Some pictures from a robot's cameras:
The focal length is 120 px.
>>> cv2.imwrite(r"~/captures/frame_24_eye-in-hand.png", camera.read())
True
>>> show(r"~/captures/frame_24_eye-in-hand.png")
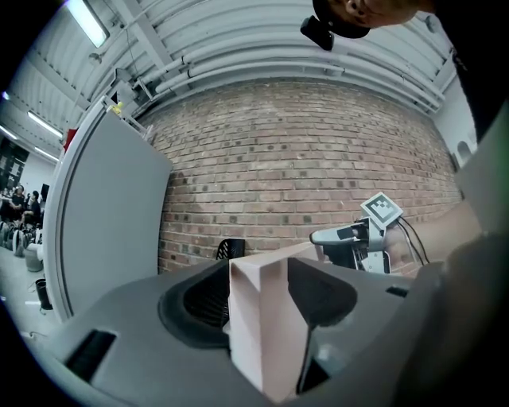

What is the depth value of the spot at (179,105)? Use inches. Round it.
Approximately 39 inches.

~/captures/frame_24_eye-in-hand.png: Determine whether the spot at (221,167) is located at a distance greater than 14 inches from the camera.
Yes.

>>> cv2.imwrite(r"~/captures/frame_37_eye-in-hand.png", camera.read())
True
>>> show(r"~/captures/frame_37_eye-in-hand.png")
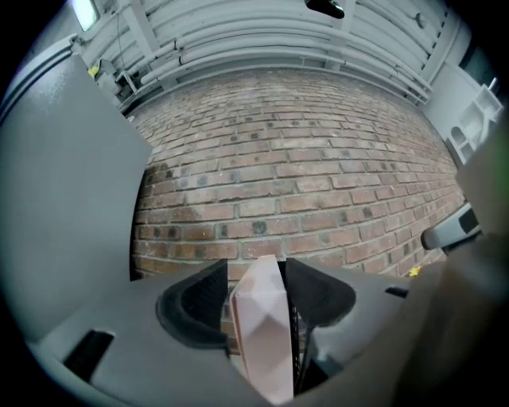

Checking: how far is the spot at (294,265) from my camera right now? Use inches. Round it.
Approximately 3 inches.

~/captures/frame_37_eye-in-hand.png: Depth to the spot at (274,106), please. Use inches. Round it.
Approximately 20 inches.

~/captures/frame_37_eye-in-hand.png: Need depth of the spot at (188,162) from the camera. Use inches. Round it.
Approximately 17 inches.

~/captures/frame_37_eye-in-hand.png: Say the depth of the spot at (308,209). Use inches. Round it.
Approximately 13 inches.

